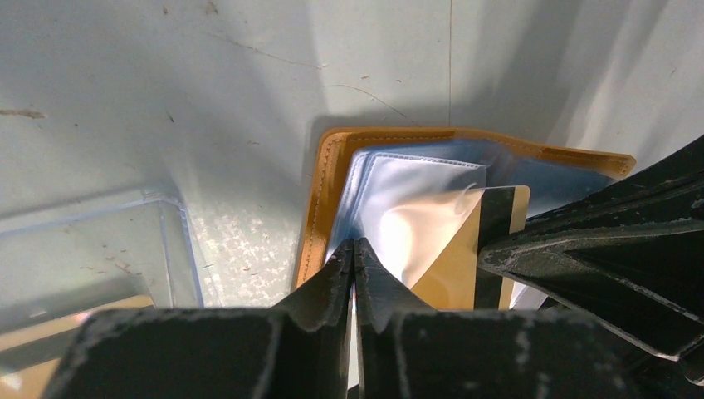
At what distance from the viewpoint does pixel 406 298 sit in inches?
3.34

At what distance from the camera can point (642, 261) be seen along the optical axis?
0.435ft

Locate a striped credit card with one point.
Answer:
[456,278]

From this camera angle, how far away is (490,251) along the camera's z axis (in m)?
0.158

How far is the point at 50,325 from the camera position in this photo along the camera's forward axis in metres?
0.117

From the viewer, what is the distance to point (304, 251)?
0.148 m

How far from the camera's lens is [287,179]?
0.411ft

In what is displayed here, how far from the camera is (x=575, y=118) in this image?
0.182 metres

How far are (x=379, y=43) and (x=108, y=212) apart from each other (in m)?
0.095

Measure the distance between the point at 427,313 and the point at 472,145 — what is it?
0.126 meters

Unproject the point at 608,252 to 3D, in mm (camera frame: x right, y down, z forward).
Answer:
(98, 20, 137)

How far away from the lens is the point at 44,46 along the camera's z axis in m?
0.076

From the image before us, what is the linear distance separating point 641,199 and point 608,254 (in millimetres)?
24

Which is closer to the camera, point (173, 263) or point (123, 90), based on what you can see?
point (123, 90)

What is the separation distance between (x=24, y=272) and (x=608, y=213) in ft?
0.641

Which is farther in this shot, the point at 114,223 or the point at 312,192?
the point at 312,192

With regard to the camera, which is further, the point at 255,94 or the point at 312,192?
the point at 312,192

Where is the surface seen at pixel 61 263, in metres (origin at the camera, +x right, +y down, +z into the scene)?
(-0.088, 0.019, 0.106)
